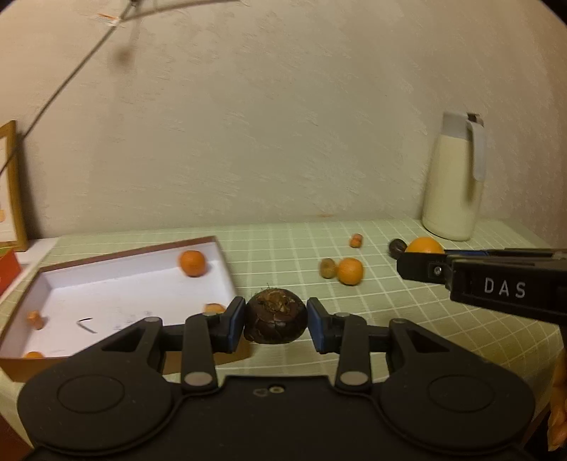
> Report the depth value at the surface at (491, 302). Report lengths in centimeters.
8.5cm
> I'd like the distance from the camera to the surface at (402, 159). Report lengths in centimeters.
53.6cm
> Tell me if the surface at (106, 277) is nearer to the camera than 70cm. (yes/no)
yes
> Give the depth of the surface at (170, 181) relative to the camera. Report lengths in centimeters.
51.8cm
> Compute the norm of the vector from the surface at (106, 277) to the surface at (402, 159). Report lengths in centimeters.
63.6cm
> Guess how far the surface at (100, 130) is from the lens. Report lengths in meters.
0.446m
